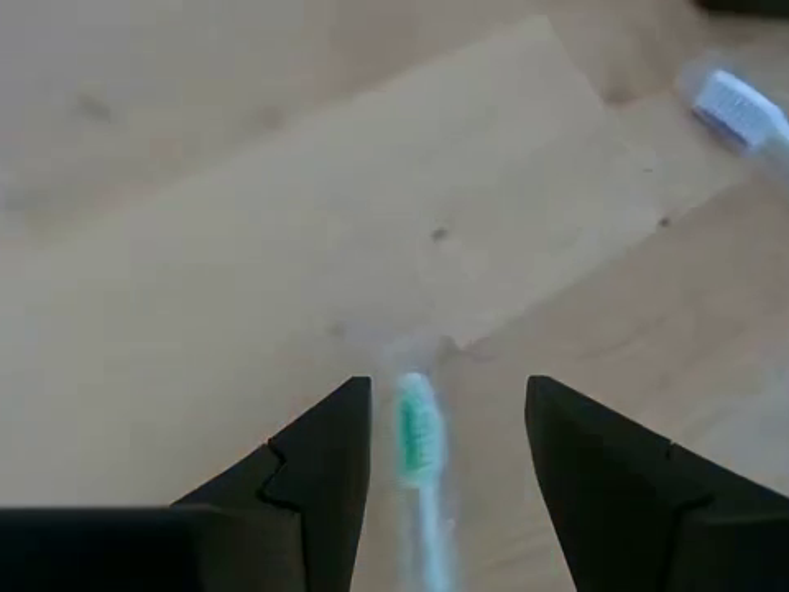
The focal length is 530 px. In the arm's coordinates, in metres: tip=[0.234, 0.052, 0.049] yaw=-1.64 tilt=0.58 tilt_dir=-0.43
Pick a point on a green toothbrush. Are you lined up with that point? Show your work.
Green toothbrush: pixel (418, 443)
Going straight down, the gripper lands at: (391, 397)
Offset right in the picture ≈ 0.007 m
Offset up in the picture ≈ -0.014 m
Picture right, in the arm's axes = (cos(yaw), sin(yaw)) = (cos(-1.64), sin(-1.64)) = (-0.069, -0.998)
Picture up, in the arm's axes = (-sin(yaw), cos(yaw)) = (0.998, -0.069)
Move = offset right * picture right + offset up * picture up = 0.007 * (-0.069, -0.998) + (-0.014) * (0.998, -0.069) = (-0.014, -0.006) m
Target = tip + move = (0.234, 0.052) + (-0.014, -0.006) = (0.220, 0.046) m
Distance to move = sqrt((-0.014)^2 + (-0.006)^2) = 0.015 m
Lined up (within 0.02 m)? 0.015 < 0.02, so yes
